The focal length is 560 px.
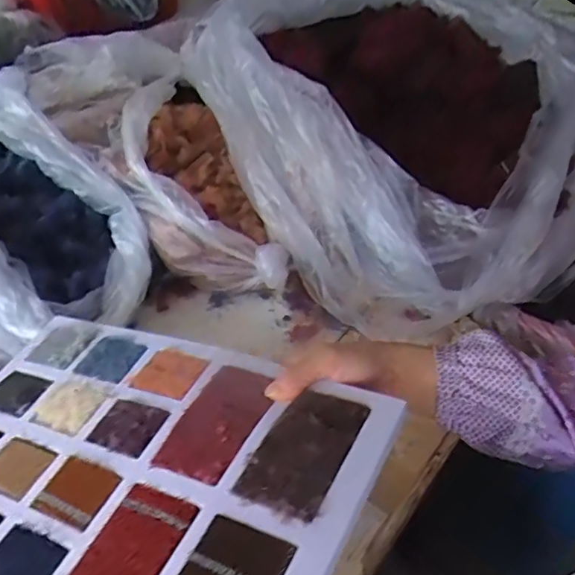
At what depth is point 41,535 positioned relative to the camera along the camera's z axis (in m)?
0.35

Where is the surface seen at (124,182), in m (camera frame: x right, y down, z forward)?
(-0.183, -0.119, 0.644)

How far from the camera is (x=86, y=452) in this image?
38.9 cm

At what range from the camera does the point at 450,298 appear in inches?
22.36

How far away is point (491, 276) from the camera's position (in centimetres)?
56.5

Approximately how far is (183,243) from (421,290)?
10.50 inches

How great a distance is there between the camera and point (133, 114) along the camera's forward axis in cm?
66.3

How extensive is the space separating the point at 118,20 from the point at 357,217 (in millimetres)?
820

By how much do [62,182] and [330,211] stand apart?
1.024ft

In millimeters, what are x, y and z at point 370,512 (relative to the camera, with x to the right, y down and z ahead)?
(71, 192, 468)

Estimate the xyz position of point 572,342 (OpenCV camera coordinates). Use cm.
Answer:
(29.5, 5.7, 56.4)

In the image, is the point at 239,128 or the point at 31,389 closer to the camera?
the point at 31,389

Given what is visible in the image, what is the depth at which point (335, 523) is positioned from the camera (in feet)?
1.00

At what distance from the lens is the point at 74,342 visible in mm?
492

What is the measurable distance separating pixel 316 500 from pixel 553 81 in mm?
689

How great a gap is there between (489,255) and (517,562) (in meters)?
0.70

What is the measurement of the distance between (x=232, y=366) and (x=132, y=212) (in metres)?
0.31

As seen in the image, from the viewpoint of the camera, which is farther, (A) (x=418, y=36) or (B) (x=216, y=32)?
(A) (x=418, y=36)

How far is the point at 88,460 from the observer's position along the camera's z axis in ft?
1.26

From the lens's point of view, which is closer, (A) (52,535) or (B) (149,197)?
(A) (52,535)

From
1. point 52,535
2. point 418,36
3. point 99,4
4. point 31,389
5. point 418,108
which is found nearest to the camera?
point 52,535

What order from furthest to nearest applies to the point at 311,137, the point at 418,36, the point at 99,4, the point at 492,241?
the point at 99,4 > the point at 418,36 > the point at 311,137 > the point at 492,241

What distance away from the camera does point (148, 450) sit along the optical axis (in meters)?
0.37
